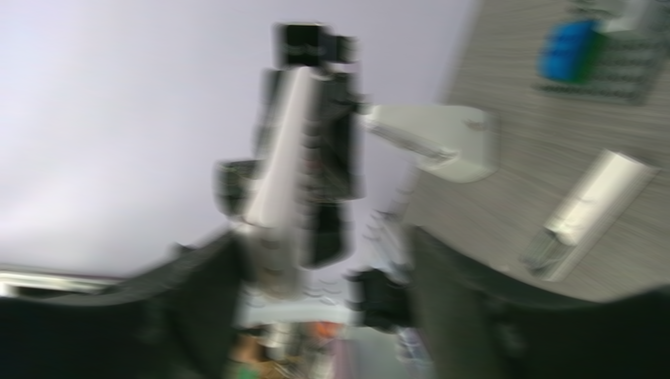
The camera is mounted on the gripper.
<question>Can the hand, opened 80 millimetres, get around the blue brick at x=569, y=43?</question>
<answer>Yes</answer>
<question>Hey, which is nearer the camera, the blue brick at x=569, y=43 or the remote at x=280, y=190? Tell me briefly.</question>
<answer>the remote</answer>
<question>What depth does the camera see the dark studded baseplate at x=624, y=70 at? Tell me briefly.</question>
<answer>Somewhere near 351 millimetres.</answer>
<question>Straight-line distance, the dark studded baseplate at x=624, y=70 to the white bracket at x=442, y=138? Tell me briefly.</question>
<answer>About 218 millimetres, straight-line.</answer>
